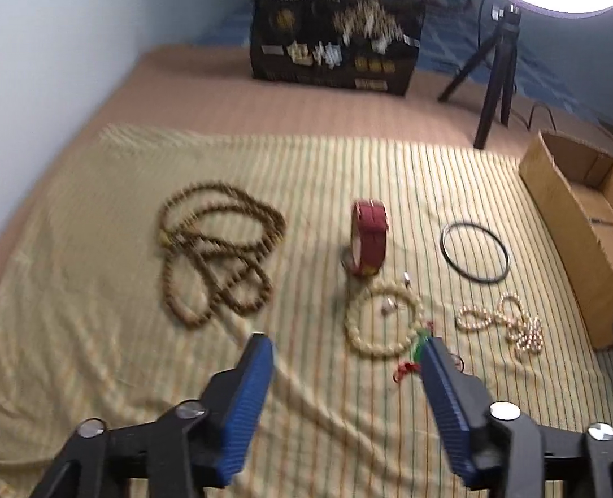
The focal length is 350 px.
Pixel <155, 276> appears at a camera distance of 253mm.
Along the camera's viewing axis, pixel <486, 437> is 63mm out.
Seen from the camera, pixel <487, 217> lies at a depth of 316mm.
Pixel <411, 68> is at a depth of 428mm.
